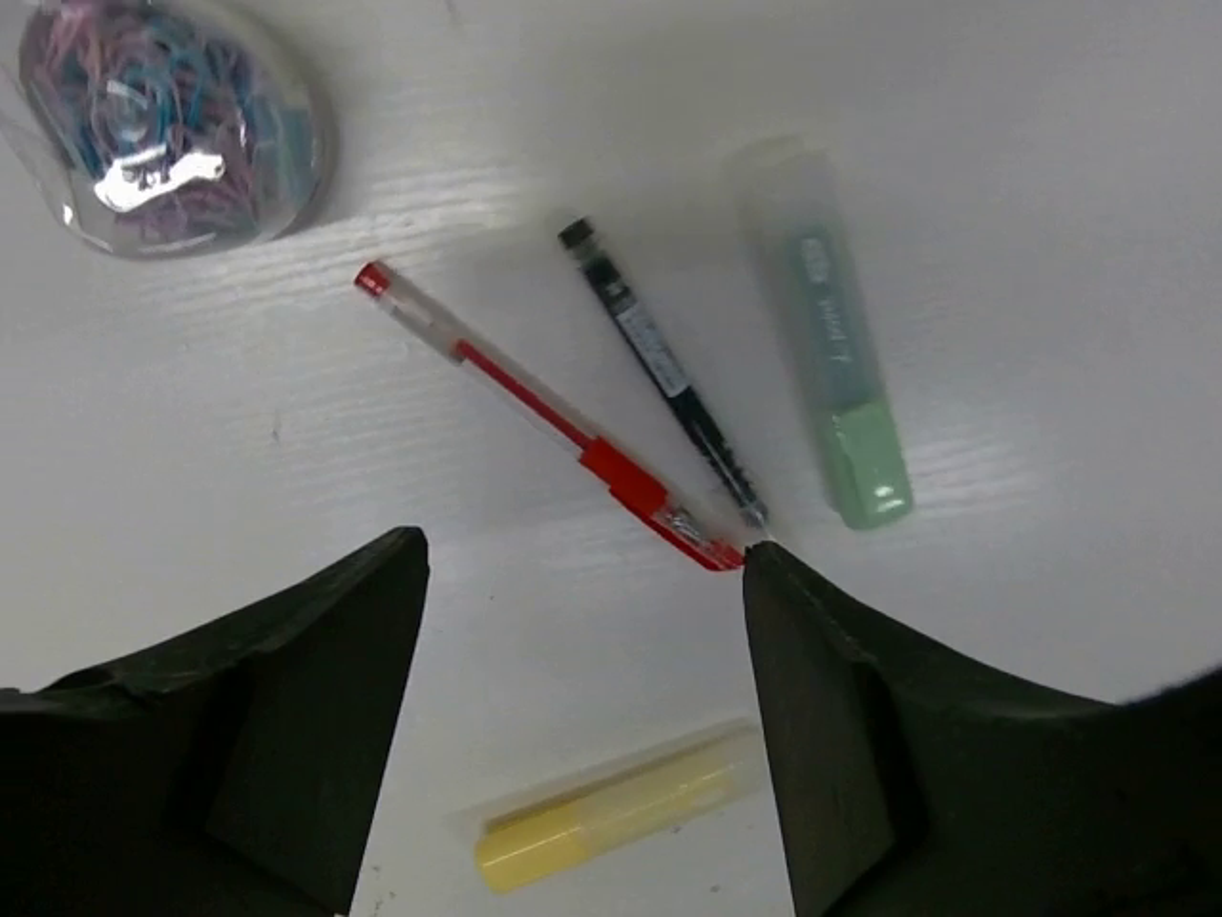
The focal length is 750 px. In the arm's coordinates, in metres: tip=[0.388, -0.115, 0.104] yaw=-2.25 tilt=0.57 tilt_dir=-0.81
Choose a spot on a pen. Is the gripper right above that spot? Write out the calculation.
Pen: at (646, 497)
Where the gripper would land: (569, 428)
Error right in the image ≈ 0.025 m
Error up in the image ≈ -0.023 m
Image right, in the arm's axes = (cos(yaw), sin(yaw)) = (cos(-2.25), sin(-2.25)) = (-0.628, -0.778)
Image up, in the arm's axes = (-sin(yaw), cos(yaw)) = (0.778, -0.628)
Move = error right * image right + error up * image up = 0.025 * (-0.628, -0.778) + (-0.023) * (0.778, -0.628) = (-0.034, -0.005) m
Target = tip + move = (0.388, -0.115) + (-0.034, -0.005) = (0.354, -0.120) m
Distance to move = sqrt((-0.034)^2 + (-0.005)^2) = 0.034 m
Lined up (within 0.02 m)? 0.034 >= 0.02, so no
